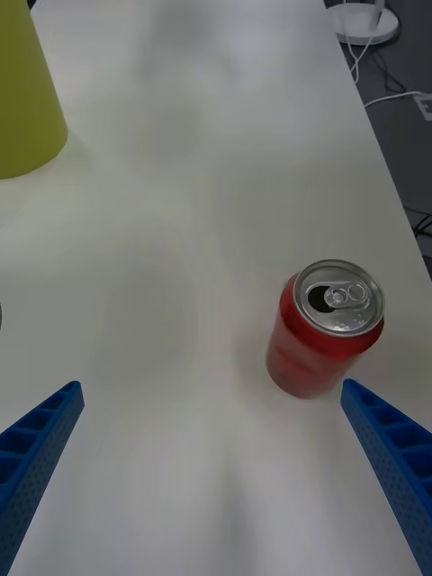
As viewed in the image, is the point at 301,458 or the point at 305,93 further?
the point at 305,93

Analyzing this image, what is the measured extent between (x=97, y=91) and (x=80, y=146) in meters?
0.14

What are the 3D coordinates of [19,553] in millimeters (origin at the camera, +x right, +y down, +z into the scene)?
(-142, 192, 255)

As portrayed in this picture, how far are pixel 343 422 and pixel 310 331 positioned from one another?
128 mm

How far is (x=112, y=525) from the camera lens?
262mm

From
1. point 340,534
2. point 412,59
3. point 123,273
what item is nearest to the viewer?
point 340,534

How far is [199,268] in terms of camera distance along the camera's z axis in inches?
14.95

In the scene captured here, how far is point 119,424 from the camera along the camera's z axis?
11.77 inches

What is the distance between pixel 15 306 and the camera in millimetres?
364

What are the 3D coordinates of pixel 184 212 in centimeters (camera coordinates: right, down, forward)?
(-3.6, -9.2, 42.2)

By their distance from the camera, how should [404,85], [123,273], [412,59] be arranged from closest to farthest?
[123,273] < [404,85] < [412,59]

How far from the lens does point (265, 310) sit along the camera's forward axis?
13.80 inches

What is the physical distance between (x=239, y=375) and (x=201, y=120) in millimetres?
386

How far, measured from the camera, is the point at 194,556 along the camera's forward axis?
0.818 ft

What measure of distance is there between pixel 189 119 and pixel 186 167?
107mm

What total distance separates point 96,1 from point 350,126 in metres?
0.64

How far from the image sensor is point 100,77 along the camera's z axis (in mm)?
589

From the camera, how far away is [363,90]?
1834 mm

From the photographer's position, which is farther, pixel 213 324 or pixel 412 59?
pixel 412 59

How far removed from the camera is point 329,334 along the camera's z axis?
0.20 m

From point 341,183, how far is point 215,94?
25.8 cm

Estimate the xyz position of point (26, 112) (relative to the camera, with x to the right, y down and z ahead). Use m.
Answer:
(-0.227, -0.214, 0.422)

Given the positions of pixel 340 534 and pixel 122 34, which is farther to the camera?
pixel 122 34
